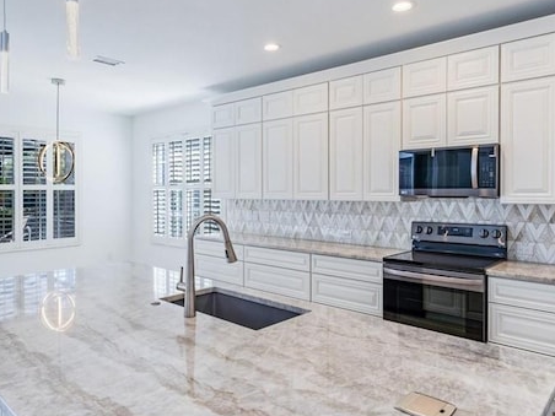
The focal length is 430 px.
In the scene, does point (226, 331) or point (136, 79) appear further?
point (136, 79)

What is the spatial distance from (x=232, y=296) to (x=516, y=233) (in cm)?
236

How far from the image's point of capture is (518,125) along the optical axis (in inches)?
121

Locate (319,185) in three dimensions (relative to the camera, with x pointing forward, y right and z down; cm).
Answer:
(417, 40, -22)

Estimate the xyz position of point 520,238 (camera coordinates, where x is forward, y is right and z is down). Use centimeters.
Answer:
(338, 182, 23)

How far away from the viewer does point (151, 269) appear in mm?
2746

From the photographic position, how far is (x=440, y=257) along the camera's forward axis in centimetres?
346

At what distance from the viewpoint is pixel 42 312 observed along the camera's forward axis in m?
1.80

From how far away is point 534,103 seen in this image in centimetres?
302

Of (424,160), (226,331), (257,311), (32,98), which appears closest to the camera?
(226,331)

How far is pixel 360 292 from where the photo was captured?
142 inches

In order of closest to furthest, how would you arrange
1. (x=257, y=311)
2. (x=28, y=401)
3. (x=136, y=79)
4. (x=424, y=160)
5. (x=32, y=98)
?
(x=28, y=401), (x=257, y=311), (x=424, y=160), (x=136, y=79), (x=32, y=98)

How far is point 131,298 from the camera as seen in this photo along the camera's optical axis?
6.70 feet

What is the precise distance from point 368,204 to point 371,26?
164 centimetres

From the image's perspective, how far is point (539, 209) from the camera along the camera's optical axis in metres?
3.29

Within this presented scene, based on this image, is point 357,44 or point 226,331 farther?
point 357,44

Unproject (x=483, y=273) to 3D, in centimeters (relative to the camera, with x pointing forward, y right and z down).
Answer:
(296, 135, 43)

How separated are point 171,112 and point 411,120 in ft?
12.7

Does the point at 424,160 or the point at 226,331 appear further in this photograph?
the point at 424,160

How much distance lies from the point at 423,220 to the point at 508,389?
2.75m

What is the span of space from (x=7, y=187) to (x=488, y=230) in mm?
5736

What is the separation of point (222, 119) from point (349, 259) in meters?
2.34

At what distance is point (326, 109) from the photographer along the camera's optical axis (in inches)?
161
